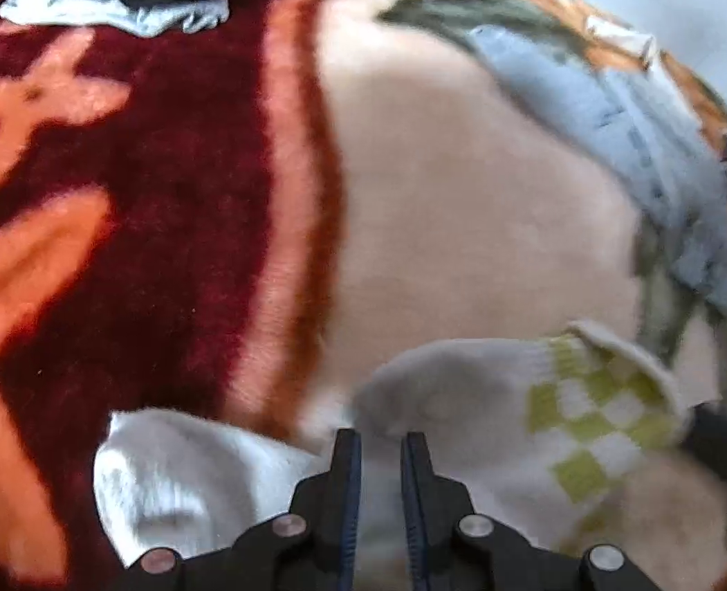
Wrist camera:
the spot at pixel (265, 536) depth from viewpoint (inches) = 2.8
the spot at pixel (532, 334) camera depth (inches) = 6.6
distance between the spot at pixel (527, 559) and the spot at pixel (179, 475) (inches) = 3.4
the spot at pixel (470, 472) → the spot at pixel (532, 334) length (inches) = 2.7
the spot at pixel (179, 475) observed depth (inches) = 3.9
Distance (the spot at pixel (265, 536), the spot at pixel (656, 61)) (inches) = 22.3
extra camera distance the spot at pixel (470, 472) compared to the spot at pixel (527, 559) (inches) = 2.6
closer to viewer the spot at pixel (656, 61) vs the spot at pixel (641, 524) = spot at pixel (641, 524)
